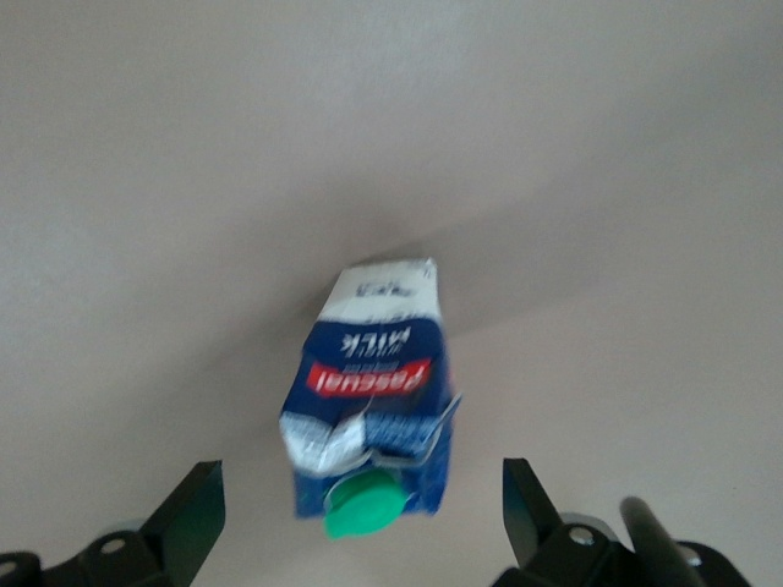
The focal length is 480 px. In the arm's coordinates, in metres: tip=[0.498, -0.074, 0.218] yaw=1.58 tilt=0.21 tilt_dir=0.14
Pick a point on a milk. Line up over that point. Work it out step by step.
Milk: pixel (374, 415)
Going straight down, the gripper lands at: (364, 431)
Offset right in the picture ~ 0.005 m
Offset up in the picture ~ 0.005 m
Picture right, in the arm's axes = (cos(yaw), sin(yaw)) = (cos(1.58), sin(1.58)) = (-0.009, 1.000)
Picture up, in the arm's axes = (-sin(yaw), cos(yaw)) = (-1.000, -0.009)
Move = offset right * picture right + offset up * picture up = 0.005 * (-0.009, 1.000) + 0.005 * (-1.000, -0.009) = (-0.005, 0.005) m
Target = tip + move = (0.498, -0.074) + (-0.005, 0.005) = (0.493, -0.069) m
Distance to move = sqrt((-0.005)**2 + 0.005**2) = 0.007 m
Already lined up (within 0.02 m)? 0.007 < 0.02, so yes
